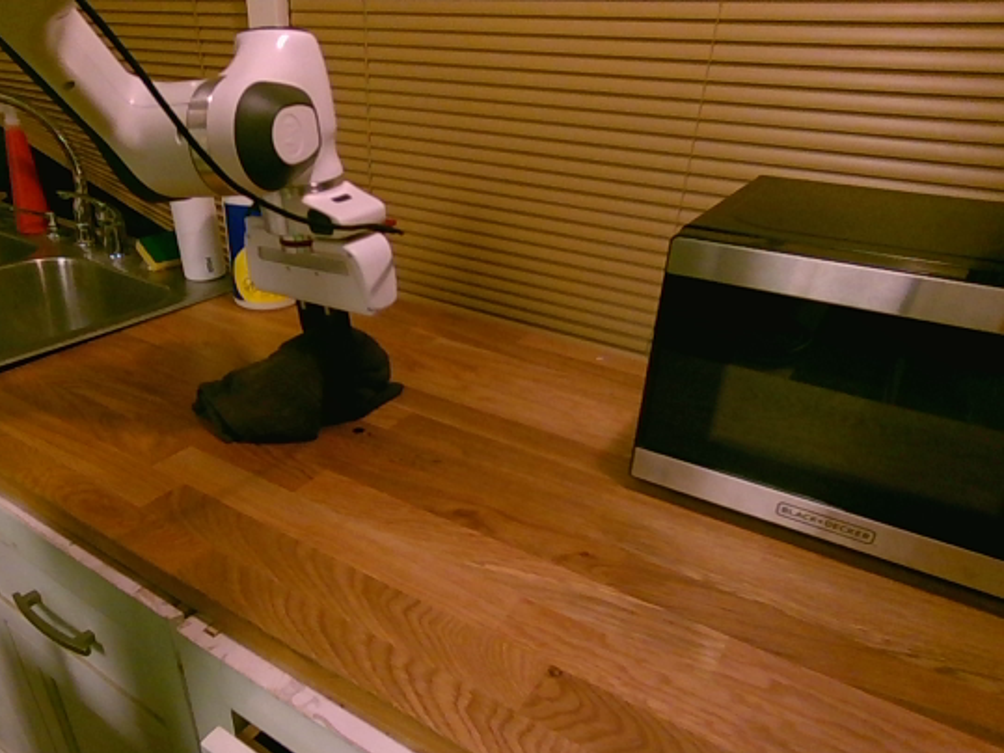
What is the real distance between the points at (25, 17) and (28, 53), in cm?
5.8
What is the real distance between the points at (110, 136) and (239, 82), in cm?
12.0
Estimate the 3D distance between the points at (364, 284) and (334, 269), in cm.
4.6
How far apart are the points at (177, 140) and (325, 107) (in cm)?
14.6
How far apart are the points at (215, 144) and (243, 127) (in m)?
0.028
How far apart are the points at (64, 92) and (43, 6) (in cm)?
11.7
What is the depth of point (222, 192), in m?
0.632
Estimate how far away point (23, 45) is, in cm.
50.3
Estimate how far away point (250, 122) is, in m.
0.575
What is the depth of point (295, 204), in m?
0.685
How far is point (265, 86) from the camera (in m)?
0.583
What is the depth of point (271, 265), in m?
0.786
